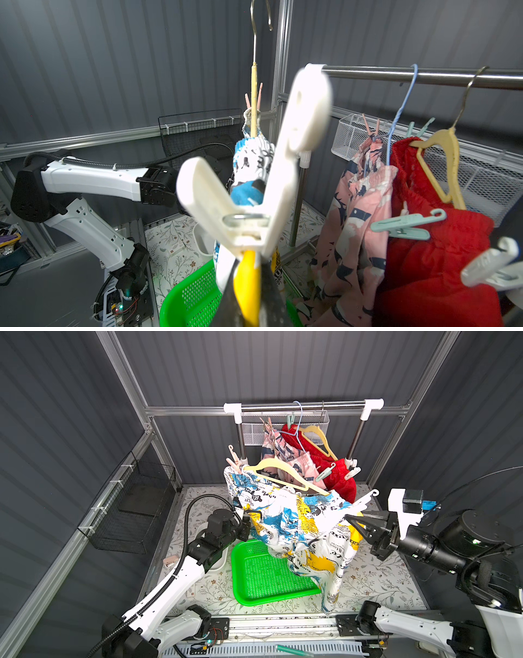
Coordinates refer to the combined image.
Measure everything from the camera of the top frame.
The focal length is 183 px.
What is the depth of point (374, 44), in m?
0.586
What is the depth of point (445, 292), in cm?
19.7
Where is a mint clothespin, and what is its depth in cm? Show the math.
Pixel: (407, 223)
Edge pixels: (407, 214), (411, 239)
Apparent size = sqrt((411 - 407)**2 + (239 - 214)**2) = 25 px
Real size ~ 3.0 cm
Depth = focal length * real size / apparent size = 183 * 3.0 / 25 = 22.0 cm
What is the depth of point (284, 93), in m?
0.950
